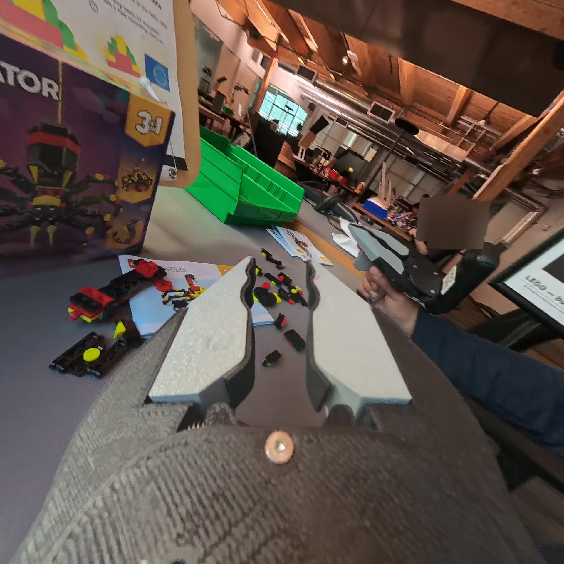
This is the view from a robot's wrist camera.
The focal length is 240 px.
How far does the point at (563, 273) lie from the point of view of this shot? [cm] Around 54 centimeters
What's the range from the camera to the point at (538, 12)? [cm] Around 244 centimeters
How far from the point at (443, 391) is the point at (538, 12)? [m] Around 4.50 meters
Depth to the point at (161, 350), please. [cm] Around 8 centimeters
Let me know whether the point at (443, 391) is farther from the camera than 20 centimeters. No
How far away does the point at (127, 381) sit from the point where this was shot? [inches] Around 3 inches
